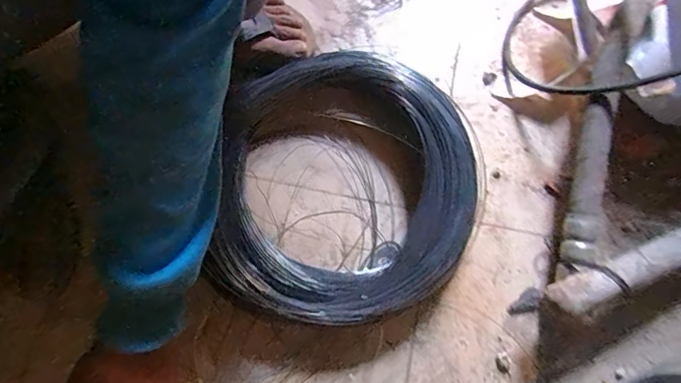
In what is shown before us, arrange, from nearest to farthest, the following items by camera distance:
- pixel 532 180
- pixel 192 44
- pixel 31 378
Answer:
pixel 192 44
pixel 31 378
pixel 532 180

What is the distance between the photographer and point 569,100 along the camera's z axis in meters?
0.590

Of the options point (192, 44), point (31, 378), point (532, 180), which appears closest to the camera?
point (192, 44)

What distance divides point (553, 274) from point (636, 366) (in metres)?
0.120

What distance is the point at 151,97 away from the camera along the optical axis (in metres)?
0.307

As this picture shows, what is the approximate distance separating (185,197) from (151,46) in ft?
0.334

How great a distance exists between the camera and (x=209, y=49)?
0.300 metres

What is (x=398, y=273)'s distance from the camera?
0.491 meters

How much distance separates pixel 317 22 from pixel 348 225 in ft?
0.934

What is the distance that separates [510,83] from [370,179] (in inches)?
8.65

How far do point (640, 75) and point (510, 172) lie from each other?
168 millimetres

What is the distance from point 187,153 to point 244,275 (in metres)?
0.194

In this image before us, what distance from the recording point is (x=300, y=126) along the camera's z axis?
57.6cm

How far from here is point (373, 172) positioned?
0.556 metres

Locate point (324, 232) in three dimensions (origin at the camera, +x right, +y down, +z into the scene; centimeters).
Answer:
(-1.8, 4.7, 54.1)

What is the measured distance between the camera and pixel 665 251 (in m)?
0.456

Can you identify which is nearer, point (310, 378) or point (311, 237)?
point (310, 378)

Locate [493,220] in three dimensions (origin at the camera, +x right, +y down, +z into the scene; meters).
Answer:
(0.176, 0.033, 0.541)

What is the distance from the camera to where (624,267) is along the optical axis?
1.483 ft

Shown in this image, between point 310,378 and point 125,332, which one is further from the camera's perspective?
point 310,378

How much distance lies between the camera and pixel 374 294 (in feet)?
1.569

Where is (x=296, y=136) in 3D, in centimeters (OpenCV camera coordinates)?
(-5.3, -6.8, 57.4)

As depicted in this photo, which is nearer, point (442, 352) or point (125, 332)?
point (125, 332)
